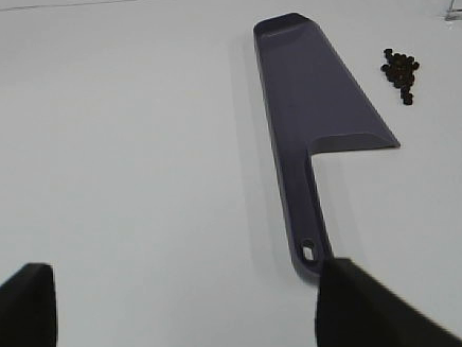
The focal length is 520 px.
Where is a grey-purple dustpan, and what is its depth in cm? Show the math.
Position in the image: (309, 124)
Opposite edges: (274, 154), (392, 133)
Span in the image = √((392 - 274)² + (154 - 133)²) = 120 px
Real span ≈ 11.2 cm
Distance = focal length · real span / span in the image = 520 · 11.2 / 120 = 48.5 cm
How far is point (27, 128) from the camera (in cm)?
52.1
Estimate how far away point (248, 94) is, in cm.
53.2
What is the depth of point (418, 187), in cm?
44.4
